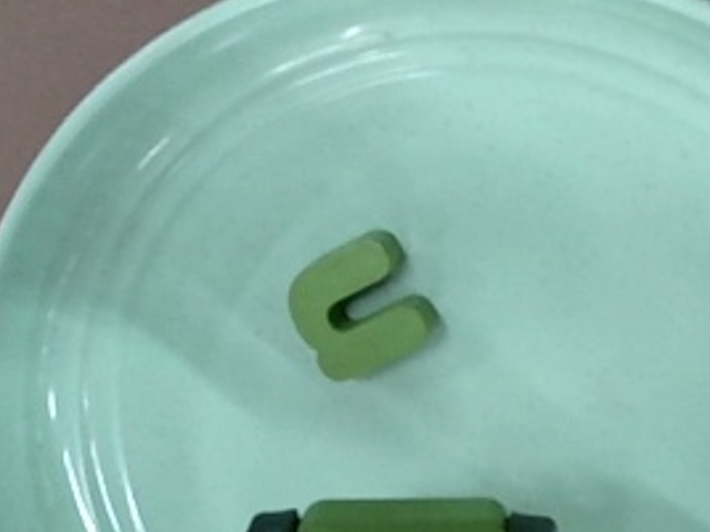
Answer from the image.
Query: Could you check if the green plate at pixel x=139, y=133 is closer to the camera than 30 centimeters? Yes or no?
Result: yes
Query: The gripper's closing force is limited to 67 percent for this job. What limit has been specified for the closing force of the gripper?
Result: 67 percent
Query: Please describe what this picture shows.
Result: A small green letter-shaped piece rests on a pale green plate, with part of a green and black object visible at the bottom edge.
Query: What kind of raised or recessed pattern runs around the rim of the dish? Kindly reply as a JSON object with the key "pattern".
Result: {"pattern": "concentric rings"}
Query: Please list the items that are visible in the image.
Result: Plate, letter-shaped piece, part of a gripper
